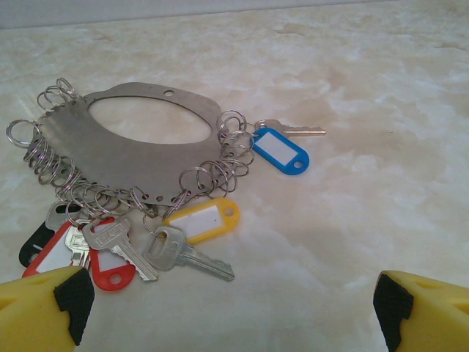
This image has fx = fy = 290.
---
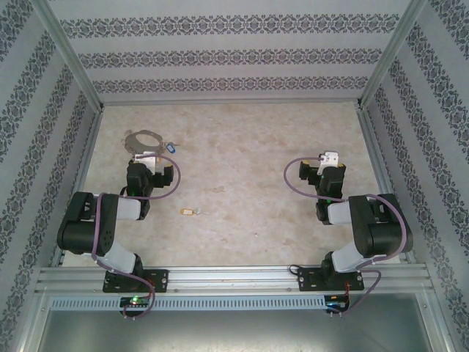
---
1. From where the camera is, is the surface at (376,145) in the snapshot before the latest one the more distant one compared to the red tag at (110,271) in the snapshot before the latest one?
Yep
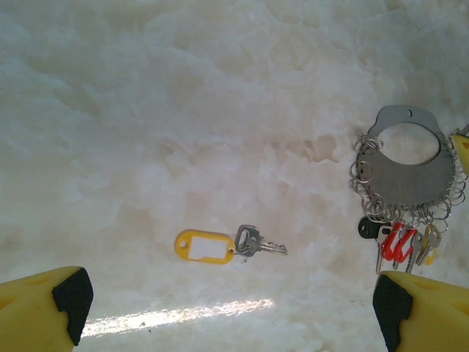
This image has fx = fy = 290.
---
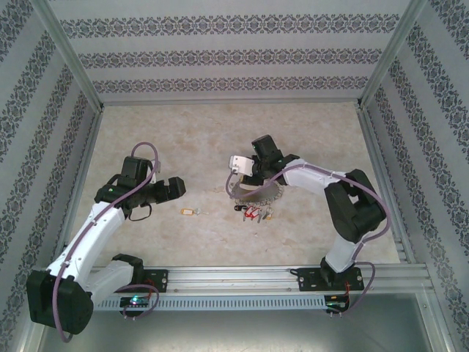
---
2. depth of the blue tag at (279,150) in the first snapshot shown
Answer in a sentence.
The z-distance from the camera to the blue tag at (279,150) in the first snapshot shown is 0.206 metres.
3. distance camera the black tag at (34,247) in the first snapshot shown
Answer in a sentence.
The photo places the black tag at (34,247) in the first snapshot shown at a depth of 0.169 metres.
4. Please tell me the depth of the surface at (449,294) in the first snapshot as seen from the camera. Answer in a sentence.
The range from the camera to the surface at (449,294) in the first snapshot is 0.073 metres.
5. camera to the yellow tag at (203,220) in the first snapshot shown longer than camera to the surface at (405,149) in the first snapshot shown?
Nope
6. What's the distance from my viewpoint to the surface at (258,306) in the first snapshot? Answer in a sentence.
The distance between the lens and the surface at (258,306) in the first snapshot is 0.145 metres.
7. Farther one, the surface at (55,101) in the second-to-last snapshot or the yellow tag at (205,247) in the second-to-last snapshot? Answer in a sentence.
Between the surface at (55,101) in the second-to-last snapshot and the yellow tag at (205,247) in the second-to-last snapshot, the greater distance from the camera belongs to the yellow tag at (205,247) in the second-to-last snapshot.
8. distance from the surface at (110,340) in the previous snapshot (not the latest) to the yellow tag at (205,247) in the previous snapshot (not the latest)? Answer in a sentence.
The estimated distance from the yellow tag at (205,247) in the previous snapshot (not the latest) to the surface at (110,340) in the previous snapshot (not the latest) is 0.090 metres.
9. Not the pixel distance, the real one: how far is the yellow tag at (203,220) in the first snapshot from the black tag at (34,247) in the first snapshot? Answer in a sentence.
The 3D distance between the yellow tag at (203,220) in the first snapshot and the black tag at (34,247) in the first snapshot comes to 0.102 metres.
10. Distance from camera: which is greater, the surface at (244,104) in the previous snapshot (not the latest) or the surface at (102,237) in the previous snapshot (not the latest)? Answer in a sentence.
From the camera's viewpoint, the farther of the surface at (244,104) in the previous snapshot (not the latest) and the surface at (102,237) in the previous snapshot (not the latest) is the surface at (244,104) in the previous snapshot (not the latest).
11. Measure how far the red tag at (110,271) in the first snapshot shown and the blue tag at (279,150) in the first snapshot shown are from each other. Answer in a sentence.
The distance from the red tag at (110,271) in the first snapshot shown to the blue tag at (279,150) in the first snapshot shown is 0.133 metres.
